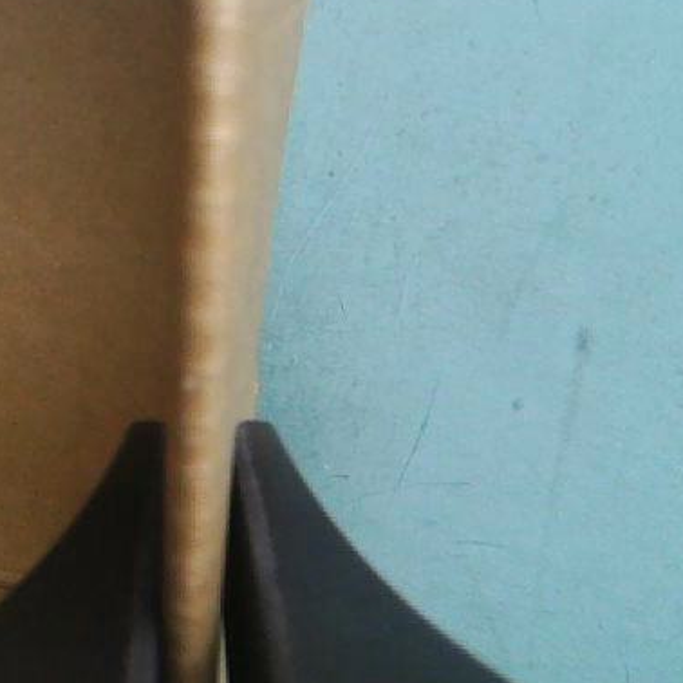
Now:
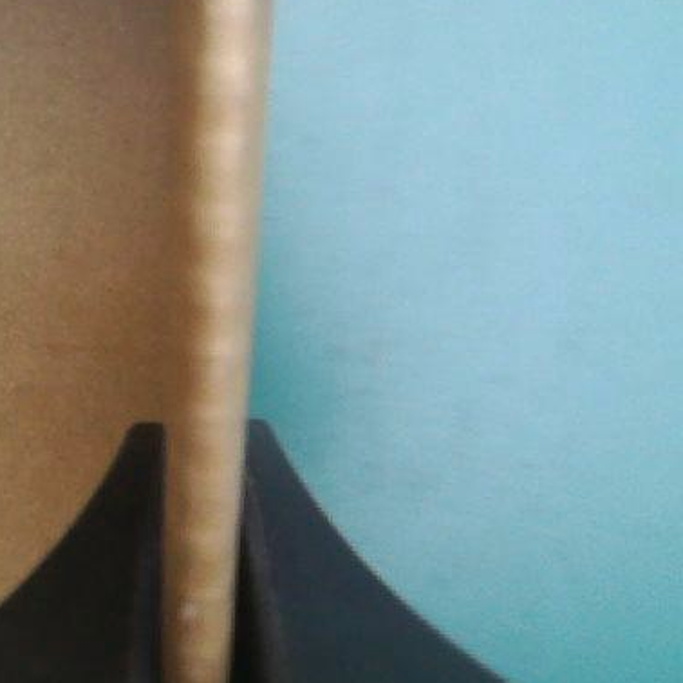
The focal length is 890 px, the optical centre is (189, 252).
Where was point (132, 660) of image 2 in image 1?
on the gripper
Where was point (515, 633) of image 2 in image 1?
out of view
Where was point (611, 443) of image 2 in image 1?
out of view
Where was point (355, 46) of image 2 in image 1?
out of view
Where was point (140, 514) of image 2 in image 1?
on the gripper
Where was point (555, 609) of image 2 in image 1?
out of view
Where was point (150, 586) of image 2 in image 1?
on the gripper
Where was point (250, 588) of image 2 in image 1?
on the gripper
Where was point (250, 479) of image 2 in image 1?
on the gripper
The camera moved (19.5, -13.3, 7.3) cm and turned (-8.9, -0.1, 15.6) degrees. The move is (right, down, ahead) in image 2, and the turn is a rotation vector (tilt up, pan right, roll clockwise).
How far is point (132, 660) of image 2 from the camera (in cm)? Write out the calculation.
In image 1: it moves with the camera, so can't triangulate
Depth by eye ≈ 6.8 cm
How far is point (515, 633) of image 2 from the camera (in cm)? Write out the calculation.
In image 1: out of view, so can't triangulate
Depth by eye ≈ 27.5 cm
